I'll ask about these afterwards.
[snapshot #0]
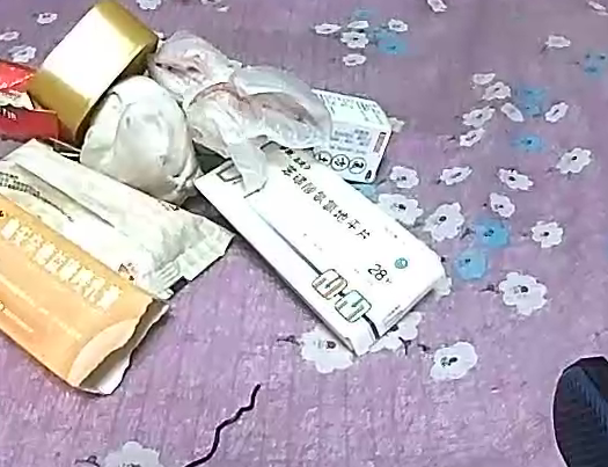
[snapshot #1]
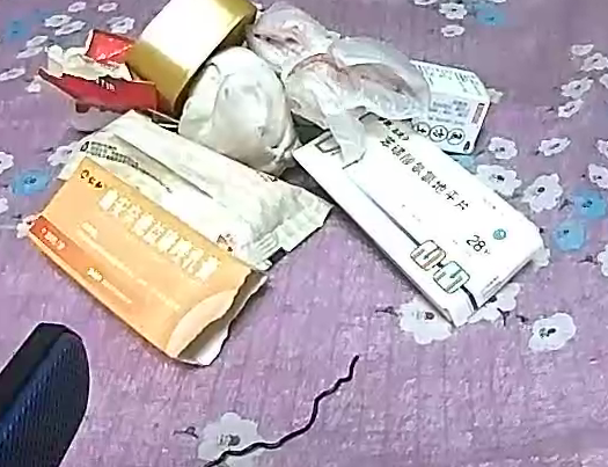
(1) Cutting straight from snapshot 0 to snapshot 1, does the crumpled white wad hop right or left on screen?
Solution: right
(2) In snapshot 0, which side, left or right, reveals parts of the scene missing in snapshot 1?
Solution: right
